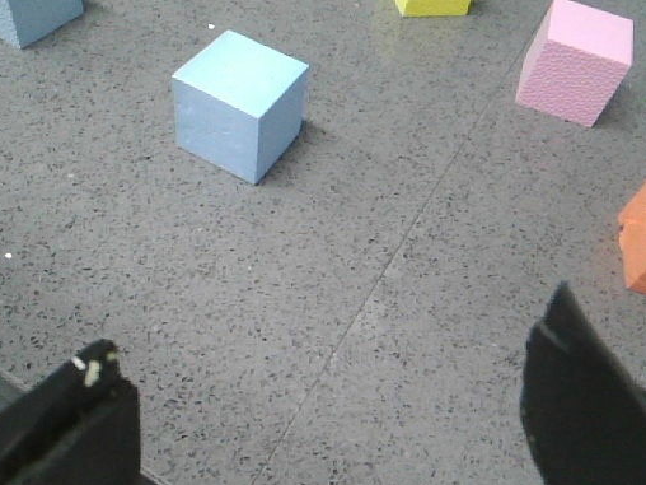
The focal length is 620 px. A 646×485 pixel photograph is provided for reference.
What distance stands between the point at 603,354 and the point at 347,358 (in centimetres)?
23.9

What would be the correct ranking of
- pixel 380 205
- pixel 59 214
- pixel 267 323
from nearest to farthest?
pixel 267 323 → pixel 59 214 → pixel 380 205

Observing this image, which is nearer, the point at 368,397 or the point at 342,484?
the point at 342,484

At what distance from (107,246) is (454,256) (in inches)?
8.05

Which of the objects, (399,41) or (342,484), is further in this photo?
(399,41)

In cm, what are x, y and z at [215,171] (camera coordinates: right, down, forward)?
(-6.9, -4.6, 39.8)

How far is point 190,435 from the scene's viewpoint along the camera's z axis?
11.77 inches

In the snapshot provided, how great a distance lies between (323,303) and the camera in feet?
1.154

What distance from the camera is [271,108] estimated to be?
14.05 inches

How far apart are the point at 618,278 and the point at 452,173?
12.1 centimetres

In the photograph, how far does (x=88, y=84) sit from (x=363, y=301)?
0.244 meters

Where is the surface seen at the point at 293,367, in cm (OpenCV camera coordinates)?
(-1.5, 6.4, 32.6)

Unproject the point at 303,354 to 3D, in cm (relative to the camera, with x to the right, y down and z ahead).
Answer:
(-1.0, 5.8, 33.2)

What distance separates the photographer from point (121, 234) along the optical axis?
0.359 m

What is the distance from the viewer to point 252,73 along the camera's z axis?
36.9 cm

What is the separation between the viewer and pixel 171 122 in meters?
0.417

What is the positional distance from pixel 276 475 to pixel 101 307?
0.409 ft

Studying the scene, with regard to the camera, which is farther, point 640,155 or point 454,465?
point 640,155

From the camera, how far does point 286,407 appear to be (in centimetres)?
31.3

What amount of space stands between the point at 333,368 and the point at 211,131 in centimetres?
15.9

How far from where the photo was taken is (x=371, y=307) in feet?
1.164

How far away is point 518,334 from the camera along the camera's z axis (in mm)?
359

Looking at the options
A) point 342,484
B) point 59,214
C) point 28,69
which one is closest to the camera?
point 342,484
